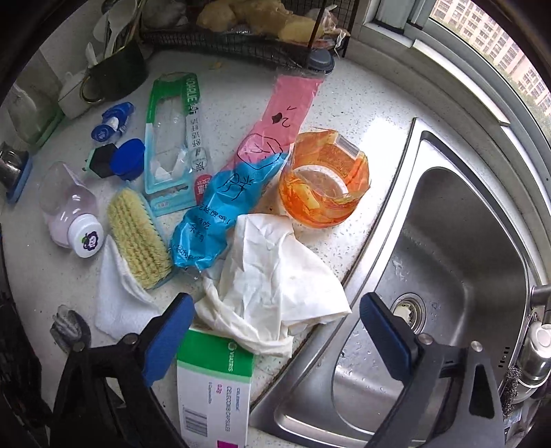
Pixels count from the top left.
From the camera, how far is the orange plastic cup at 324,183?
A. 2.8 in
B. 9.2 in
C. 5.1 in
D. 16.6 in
C
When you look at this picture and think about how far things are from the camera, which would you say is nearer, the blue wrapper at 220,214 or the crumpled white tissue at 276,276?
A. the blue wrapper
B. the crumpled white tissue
B
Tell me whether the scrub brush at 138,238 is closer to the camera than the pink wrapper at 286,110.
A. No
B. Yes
B
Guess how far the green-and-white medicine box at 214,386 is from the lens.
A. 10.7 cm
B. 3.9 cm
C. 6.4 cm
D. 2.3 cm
A
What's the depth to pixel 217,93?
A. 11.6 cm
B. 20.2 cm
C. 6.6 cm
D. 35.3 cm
B
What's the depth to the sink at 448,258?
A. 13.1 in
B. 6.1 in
A
